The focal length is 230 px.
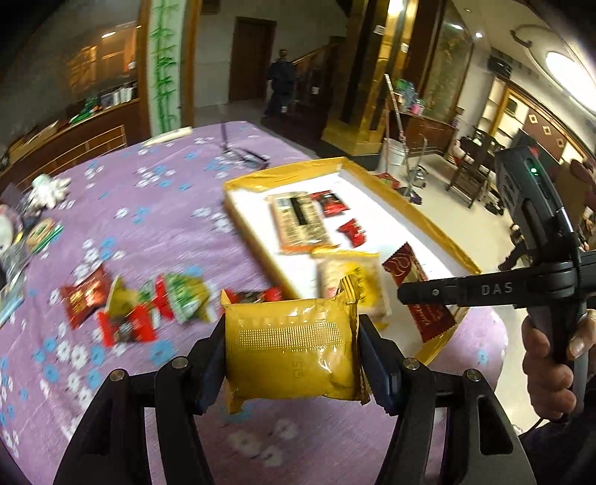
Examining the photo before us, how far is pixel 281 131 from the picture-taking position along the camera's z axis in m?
2.68

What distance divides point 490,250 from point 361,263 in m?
2.43

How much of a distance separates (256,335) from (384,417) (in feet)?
0.52

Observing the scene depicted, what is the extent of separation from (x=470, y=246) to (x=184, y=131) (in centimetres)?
229.4

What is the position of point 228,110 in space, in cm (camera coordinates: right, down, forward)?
(-118.5, -261.8, 336.4)

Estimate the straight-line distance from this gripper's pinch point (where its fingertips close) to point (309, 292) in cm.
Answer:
11.5

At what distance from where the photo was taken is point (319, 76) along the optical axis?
2586 mm

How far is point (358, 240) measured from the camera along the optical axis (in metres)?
0.29

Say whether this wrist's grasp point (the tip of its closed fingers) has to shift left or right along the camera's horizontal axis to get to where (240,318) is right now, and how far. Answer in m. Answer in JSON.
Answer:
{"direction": "left", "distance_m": 0.024}

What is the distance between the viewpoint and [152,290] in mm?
197

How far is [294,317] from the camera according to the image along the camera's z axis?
10.0cm

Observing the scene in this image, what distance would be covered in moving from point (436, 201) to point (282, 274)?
254.0cm

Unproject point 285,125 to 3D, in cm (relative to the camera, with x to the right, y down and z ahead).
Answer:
(-12.1, -178.7, 273.5)

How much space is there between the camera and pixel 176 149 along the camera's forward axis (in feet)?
1.48

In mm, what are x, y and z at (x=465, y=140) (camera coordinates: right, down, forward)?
(2318, -1578, 2144)

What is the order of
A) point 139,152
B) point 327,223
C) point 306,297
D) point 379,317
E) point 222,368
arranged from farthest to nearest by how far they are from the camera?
point 139,152 > point 327,223 > point 306,297 > point 379,317 > point 222,368

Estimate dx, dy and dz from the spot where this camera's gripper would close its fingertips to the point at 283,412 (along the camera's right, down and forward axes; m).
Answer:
(-0.009, 0.095, 0.029)

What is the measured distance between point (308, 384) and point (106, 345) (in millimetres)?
214

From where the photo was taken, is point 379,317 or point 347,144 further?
point 347,144

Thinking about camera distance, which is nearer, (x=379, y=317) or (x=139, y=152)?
(x=379, y=317)

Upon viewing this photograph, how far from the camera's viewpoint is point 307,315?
101 mm

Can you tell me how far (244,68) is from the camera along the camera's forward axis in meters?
3.37

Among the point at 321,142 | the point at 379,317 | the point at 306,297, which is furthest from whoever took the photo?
the point at 321,142

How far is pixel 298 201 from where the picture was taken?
0.32 metres

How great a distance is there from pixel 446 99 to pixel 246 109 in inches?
145.07

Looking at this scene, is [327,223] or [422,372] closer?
[422,372]

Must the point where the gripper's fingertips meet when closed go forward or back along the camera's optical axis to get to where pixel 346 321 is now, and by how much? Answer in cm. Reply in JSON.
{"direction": "back", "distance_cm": 2.9}
